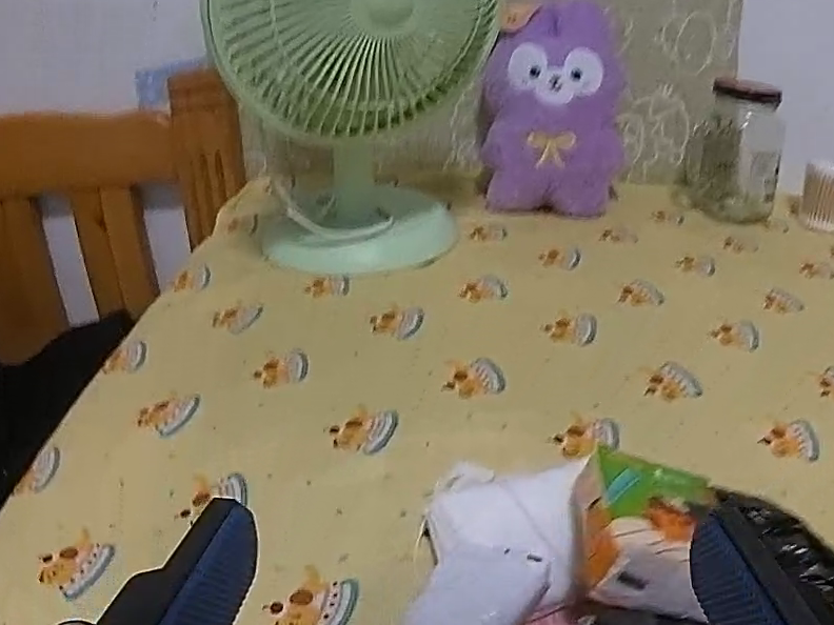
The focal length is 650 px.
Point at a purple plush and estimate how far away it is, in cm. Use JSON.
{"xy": [553, 109], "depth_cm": 57.9}
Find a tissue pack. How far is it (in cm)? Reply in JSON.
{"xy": [637, 530], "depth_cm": 19.6}
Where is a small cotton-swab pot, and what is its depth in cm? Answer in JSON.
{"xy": [827, 196], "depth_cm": 60.2}
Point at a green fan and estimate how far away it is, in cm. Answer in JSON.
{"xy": [358, 62], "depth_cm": 38.4}
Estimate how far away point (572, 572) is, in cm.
22.8
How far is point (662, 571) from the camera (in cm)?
19.0
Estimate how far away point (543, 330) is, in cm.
43.3
